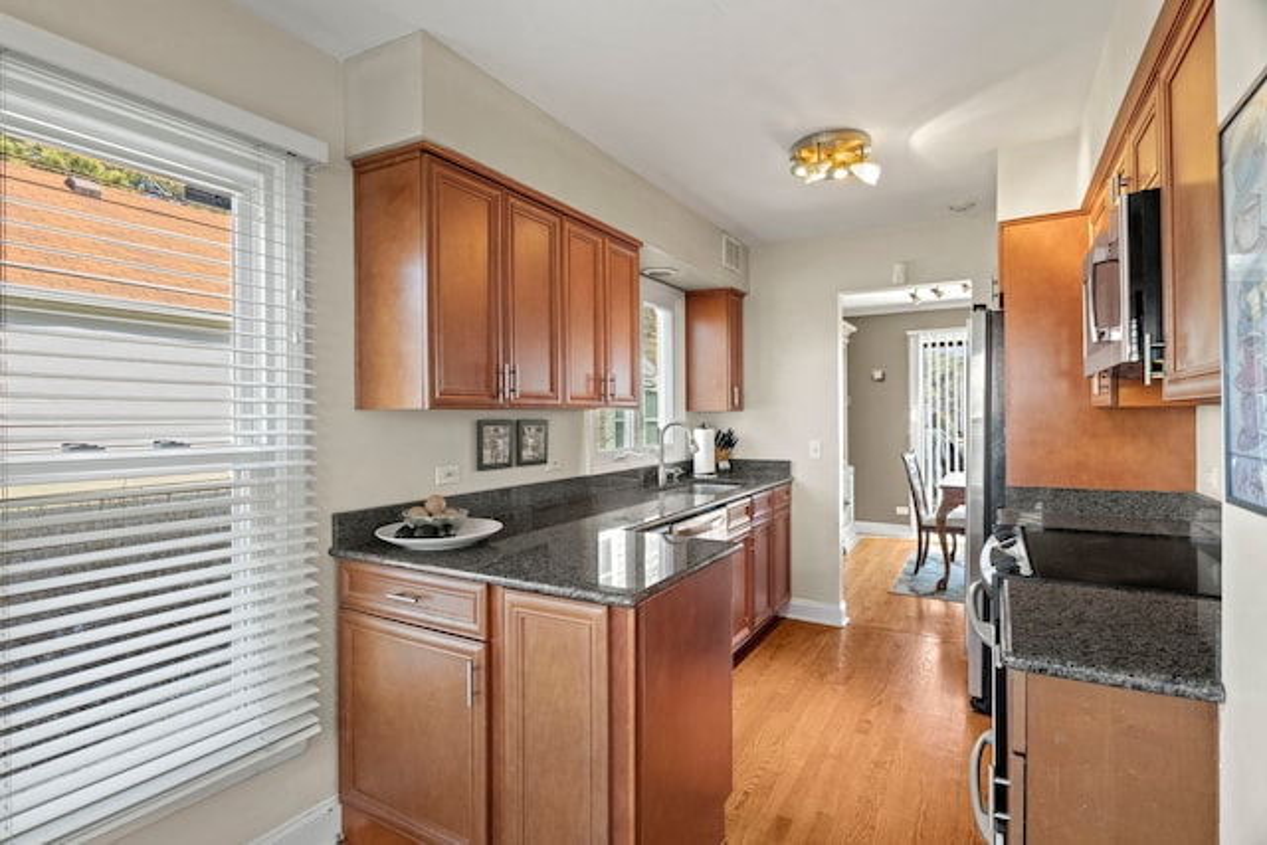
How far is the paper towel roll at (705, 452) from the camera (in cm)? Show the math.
Edge pixels: (701, 427), (701, 476)
Actual size: about 33.6 cm
Apparent size = 476 - 427 = 49 px
Focal length: about 630 px
Depth = focal length * actual size / apparent size = 630 * 33.6 / 49 = 432.0 cm
